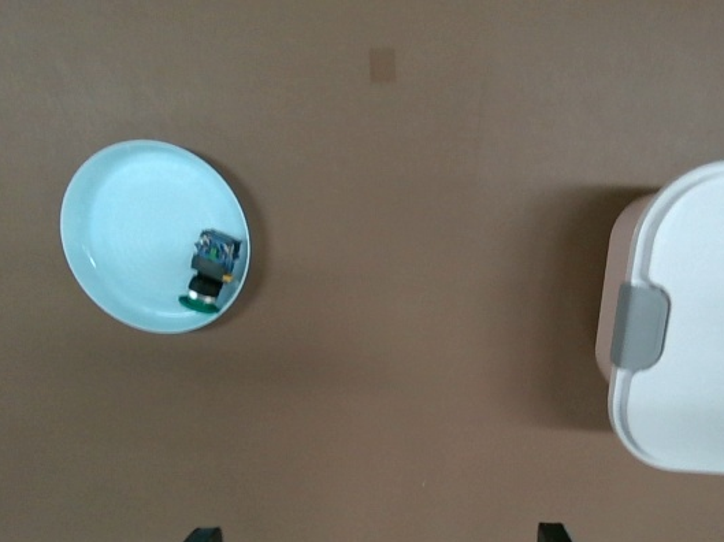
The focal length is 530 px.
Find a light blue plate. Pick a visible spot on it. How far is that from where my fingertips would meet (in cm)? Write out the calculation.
Where the fingertips would meet: pixel (384, 535), depth ≈ 16.4 cm
Light blue plate: pixel (141, 201), depth ≈ 51.6 cm
Forward = object depth − fingertip depth = 51.6 − 16.4 = 35.2 cm
Right of the fingertips ≈ -26.0 cm
Down from the fingertips ≈ -19.2 cm
Total distance = √(forward² + right² + down²) = √(35.2² + (-26.0)² + (-19.2)²) = 47.8 cm
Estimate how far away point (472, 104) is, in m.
0.488
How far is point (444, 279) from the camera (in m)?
0.535
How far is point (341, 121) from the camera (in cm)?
49.5
